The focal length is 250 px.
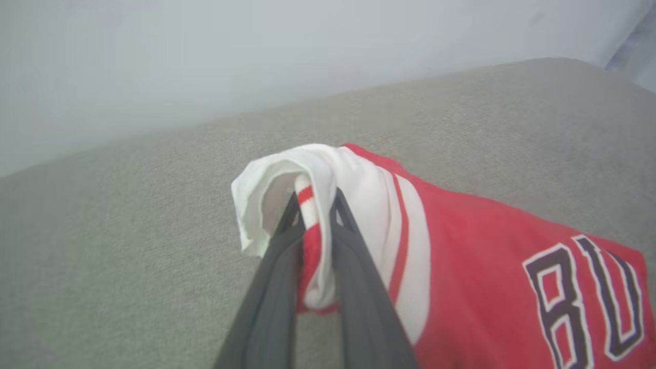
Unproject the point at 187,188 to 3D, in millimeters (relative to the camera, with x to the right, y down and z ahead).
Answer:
(-140, 13, 254)

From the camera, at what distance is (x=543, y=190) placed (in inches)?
9.40

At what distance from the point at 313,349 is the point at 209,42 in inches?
17.72

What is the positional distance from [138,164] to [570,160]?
0.488m

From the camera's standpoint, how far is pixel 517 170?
0.257 m

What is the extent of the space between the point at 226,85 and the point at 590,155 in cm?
54.3

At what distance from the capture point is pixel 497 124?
0.310m

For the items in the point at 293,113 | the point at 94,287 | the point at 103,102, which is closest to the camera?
the point at 94,287

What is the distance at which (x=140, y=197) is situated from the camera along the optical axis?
0.249 metres

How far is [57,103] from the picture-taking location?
394 millimetres

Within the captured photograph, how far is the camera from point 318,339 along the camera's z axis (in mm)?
165

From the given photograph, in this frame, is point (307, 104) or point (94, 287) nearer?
point (94, 287)

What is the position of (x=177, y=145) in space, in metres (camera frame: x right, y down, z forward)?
(-0.183, -0.037, 0.308)

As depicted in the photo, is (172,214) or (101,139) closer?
(172,214)

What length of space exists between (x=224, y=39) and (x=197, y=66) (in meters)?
0.067

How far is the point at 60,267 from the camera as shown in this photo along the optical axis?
201 mm

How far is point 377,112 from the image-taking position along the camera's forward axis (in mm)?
336

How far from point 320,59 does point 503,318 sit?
472mm

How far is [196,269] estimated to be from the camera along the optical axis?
0.197 meters

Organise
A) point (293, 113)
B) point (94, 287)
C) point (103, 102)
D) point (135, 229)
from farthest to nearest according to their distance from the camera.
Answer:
point (103, 102)
point (293, 113)
point (135, 229)
point (94, 287)

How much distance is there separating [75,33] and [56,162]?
0.194 m

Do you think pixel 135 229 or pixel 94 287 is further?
pixel 135 229

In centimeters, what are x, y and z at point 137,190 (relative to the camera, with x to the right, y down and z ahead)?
(-19.5, 1.6, 25.5)
